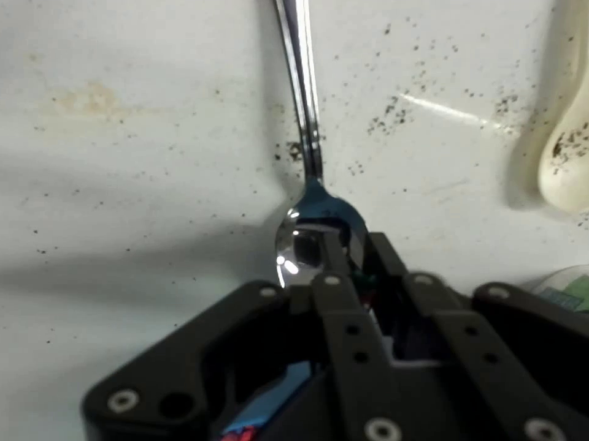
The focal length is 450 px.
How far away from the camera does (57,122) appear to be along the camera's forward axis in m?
0.15

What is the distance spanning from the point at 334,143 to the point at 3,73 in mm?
119

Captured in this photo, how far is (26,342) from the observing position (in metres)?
0.20

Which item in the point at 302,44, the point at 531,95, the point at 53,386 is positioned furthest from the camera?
the point at 53,386

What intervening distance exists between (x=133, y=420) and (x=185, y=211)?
111 millimetres

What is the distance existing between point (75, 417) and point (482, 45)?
0.577 feet

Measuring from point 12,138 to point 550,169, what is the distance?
213mm

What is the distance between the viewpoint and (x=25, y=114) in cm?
15.2

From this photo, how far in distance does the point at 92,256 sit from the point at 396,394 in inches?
5.73

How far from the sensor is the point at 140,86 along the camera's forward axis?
15.5cm

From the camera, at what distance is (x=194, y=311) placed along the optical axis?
204 millimetres

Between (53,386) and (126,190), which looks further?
(53,386)

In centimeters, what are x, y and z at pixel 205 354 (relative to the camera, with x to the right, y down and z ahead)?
(-1.9, 2.9, 9.5)

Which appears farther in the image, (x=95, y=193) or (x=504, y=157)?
(x=504, y=157)

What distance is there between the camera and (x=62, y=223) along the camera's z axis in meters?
0.17

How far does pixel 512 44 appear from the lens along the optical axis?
17.5 cm

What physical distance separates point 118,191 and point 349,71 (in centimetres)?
9.9

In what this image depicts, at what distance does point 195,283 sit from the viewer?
197mm

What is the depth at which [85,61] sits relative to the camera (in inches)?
5.84

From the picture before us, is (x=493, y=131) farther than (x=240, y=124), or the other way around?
(x=493, y=131)

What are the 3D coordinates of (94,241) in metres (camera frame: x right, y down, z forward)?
(-0.082, 0.008, 0.179)

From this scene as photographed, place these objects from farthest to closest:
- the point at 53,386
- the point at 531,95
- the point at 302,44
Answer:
the point at 53,386 > the point at 531,95 > the point at 302,44

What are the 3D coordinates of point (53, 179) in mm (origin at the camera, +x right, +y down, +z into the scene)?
(-90, -16, 164)
